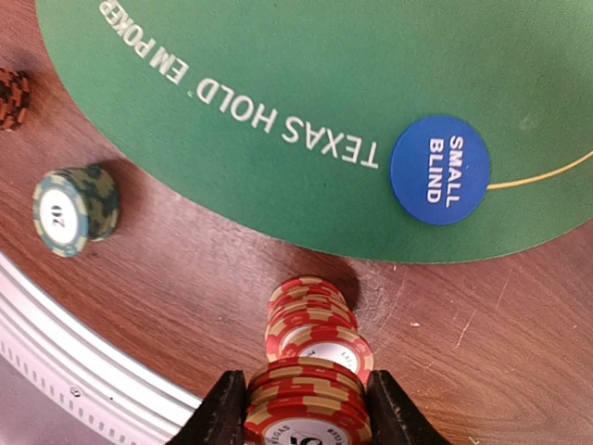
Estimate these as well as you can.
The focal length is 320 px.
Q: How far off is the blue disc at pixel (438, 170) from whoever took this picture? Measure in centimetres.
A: 12.6 centimetres
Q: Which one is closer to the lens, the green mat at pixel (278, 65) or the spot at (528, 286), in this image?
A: the green mat at pixel (278, 65)
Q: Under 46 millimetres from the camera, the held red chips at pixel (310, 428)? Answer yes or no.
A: no
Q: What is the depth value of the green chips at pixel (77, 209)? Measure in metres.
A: 0.115 metres
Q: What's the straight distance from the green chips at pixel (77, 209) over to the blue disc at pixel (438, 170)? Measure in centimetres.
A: 16.0 centimetres
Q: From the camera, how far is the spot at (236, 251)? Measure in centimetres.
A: 14.8 centimetres
